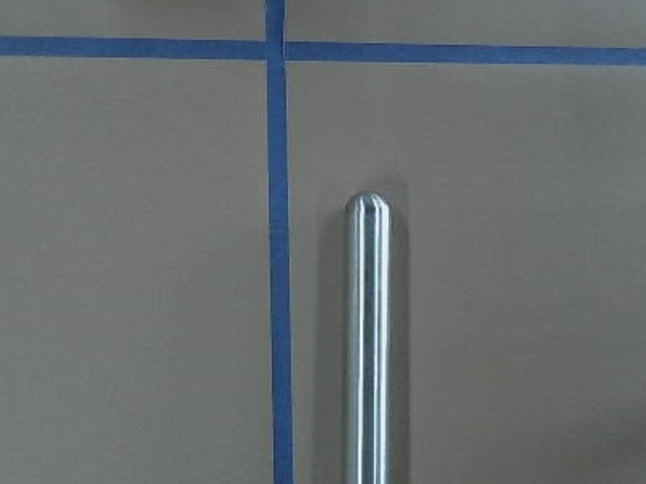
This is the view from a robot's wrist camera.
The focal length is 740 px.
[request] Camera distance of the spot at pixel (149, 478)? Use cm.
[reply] The depth is 37.7 centimetres.
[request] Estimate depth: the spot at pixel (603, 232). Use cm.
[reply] 39.1 centimetres or so.
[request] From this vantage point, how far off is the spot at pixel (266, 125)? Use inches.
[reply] Its depth is about 15.0 inches.
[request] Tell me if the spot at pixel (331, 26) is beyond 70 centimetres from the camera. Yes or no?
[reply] no
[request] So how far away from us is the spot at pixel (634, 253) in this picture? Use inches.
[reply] Roughly 15.4 inches.
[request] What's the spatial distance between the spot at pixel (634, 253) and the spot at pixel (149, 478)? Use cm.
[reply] That's roughly 27.8 centimetres.
